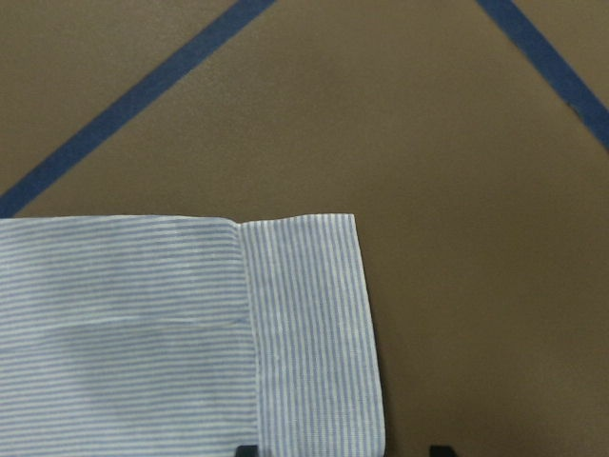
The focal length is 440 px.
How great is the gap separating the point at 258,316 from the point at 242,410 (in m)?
0.035

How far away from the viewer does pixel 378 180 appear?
0.547 ft

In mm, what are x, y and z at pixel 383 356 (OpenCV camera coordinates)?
(29, 48, 163)

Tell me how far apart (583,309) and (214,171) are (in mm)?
146

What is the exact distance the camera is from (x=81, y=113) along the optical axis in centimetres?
17.9

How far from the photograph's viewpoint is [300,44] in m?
0.172

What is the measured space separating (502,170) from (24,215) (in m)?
0.189

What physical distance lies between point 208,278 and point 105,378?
5.8 centimetres

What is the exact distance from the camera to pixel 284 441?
0.154 meters

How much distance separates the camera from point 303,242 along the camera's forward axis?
164mm

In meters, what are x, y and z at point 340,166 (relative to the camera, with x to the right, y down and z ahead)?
(0.013, -0.023, 0.168)

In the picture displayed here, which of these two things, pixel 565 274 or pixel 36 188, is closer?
pixel 565 274

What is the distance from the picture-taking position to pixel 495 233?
162 mm

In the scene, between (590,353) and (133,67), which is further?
(133,67)

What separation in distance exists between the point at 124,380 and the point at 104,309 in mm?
29

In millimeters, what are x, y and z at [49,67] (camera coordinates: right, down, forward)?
(-106, -66, 181)

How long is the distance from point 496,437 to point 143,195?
16.1 centimetres

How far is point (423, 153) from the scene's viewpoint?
16.5cm

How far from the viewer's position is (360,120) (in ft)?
0.552

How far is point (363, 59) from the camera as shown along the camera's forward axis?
6.67 inches
